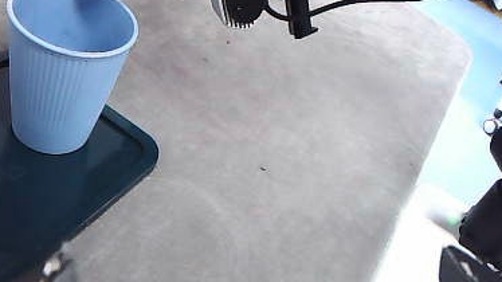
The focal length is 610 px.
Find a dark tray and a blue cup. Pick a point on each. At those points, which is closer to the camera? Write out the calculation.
Dark tray: pixel (2, 204), depth: about 41.8 cm
Blue cup: pixel (74, 34), depth: about 46.9 cm
Depths: 41.8 < 46.9
Closer: dark tray
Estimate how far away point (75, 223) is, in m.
0.429
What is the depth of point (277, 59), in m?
0.711
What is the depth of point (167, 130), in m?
0.547
